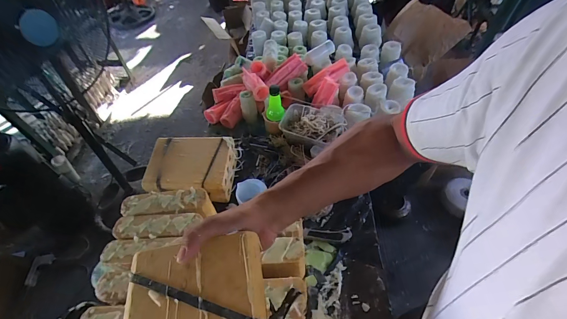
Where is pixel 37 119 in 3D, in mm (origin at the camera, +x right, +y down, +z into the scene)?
(-1876, -304, 2212)

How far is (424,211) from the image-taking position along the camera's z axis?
1580 mm

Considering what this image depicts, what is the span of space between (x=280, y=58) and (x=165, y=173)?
2.048 feet

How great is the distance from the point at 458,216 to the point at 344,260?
1237mm

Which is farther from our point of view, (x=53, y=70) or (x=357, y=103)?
(x=53, y=70)

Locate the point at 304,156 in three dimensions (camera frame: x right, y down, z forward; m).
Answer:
(0.062, -0.009, 0.843)

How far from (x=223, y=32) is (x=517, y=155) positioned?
2361 mm

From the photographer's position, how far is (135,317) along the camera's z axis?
328 mm

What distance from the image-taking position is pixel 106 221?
5.548ft

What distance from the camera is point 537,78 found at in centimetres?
20.6

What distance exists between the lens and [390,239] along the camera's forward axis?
58.31 inches

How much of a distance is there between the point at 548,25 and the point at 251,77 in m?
0.856

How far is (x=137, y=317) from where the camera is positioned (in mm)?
328

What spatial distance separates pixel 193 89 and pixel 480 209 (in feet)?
8.938

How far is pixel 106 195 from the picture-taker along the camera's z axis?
1.841 meters

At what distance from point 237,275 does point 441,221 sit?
1562 millimetres

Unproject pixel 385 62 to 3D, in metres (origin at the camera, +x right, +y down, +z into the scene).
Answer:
(0.375, -0.358, 1.072)

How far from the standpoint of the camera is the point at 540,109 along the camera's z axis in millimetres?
202

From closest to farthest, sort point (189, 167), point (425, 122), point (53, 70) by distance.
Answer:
point (425, 122) < point (189, 167) < point (53, 70)

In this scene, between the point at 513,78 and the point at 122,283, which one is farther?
the point at 122,283

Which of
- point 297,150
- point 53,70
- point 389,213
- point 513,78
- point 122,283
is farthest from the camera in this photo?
point 53,70

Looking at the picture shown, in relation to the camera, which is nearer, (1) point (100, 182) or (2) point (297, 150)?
(2) point (297, 150)

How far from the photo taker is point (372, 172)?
0.423m
